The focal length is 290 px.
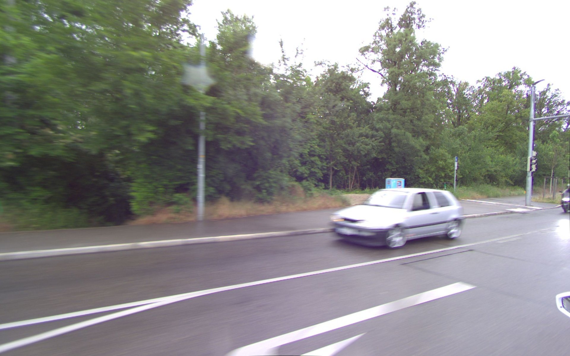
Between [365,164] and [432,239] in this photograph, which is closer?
[432,239]

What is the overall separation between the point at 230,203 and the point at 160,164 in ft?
9.40

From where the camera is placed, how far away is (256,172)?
12.5 metres

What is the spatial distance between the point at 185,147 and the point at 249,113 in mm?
2514

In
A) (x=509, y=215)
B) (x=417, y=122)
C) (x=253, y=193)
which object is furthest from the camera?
(x=417, y=122)

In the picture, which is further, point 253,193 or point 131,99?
point 253,193

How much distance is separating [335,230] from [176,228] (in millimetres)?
5320

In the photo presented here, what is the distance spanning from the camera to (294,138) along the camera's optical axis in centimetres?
1222

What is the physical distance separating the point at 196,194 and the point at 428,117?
23.6 m

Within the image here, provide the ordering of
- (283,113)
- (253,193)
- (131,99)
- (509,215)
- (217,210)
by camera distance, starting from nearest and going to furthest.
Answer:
(131,99) < (217,210) < (283,113) < (253,193) < (509,215)

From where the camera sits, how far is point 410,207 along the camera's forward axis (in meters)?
7.35

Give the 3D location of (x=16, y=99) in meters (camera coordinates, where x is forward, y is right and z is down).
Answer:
(10.67, -9.88, -2.82)

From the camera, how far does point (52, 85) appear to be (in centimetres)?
711

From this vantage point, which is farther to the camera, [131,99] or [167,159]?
[167,159]

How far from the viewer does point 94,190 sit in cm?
1219

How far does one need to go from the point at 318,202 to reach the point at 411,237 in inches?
255

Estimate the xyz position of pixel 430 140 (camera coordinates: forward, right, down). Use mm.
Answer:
(29719, 14570, -3872)

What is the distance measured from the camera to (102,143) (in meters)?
8.15

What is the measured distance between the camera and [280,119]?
12.5m

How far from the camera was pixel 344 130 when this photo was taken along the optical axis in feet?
80.8

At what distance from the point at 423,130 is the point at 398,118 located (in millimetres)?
6881

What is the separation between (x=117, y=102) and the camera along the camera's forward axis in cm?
836

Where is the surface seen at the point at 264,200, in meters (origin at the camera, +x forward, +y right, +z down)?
(12.34, -0.95, 0.83)
